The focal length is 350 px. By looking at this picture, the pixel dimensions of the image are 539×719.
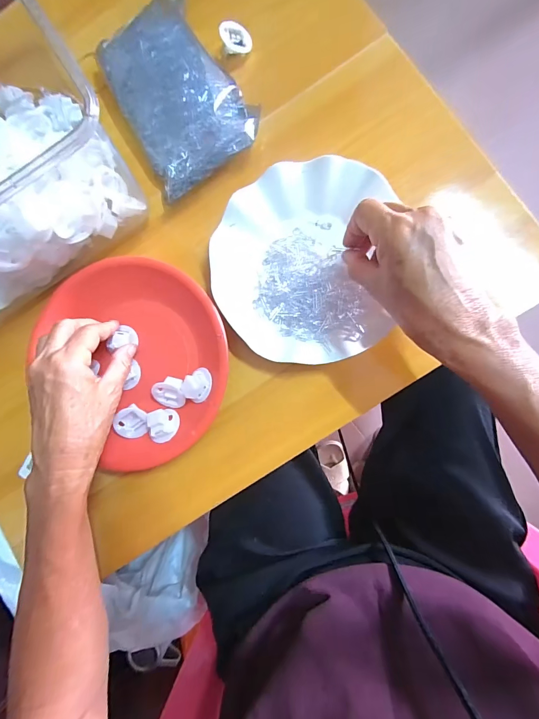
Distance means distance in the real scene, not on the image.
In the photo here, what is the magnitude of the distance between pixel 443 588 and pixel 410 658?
84 mm

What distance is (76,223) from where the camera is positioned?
31.1 cm

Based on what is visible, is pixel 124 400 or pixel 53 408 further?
pixel 124 400

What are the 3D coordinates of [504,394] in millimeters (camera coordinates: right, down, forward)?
(148, 22, 220)

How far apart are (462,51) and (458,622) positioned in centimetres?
158.9

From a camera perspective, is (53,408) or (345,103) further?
(345,103)

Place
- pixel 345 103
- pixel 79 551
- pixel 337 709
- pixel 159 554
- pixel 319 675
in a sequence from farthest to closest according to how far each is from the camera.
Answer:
pixel 159 554 → pixel 345 103 → pixel 79 551 → pixel 319 675 → pixel 337 709

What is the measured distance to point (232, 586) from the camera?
0.396 meters

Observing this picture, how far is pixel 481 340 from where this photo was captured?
0.219 metres

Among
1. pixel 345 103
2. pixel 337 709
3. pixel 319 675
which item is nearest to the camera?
pixel 337 709

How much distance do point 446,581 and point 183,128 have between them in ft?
1.654

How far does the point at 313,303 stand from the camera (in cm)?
31.5

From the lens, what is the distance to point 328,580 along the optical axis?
0.353 meters

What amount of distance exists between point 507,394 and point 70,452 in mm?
302

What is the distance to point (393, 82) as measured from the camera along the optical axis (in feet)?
1.109

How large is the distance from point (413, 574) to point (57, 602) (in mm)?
306

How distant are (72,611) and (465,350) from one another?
1.120ft

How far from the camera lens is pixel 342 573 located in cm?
35.9

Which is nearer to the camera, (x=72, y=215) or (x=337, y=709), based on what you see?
(x=337, y=709)

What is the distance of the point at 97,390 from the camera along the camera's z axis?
0.282 metres

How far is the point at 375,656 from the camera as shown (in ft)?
0.861

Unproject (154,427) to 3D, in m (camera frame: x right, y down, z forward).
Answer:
(-0.107, 0.064, 0.325)

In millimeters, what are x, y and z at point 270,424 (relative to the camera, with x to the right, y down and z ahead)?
(1, 63, 338)
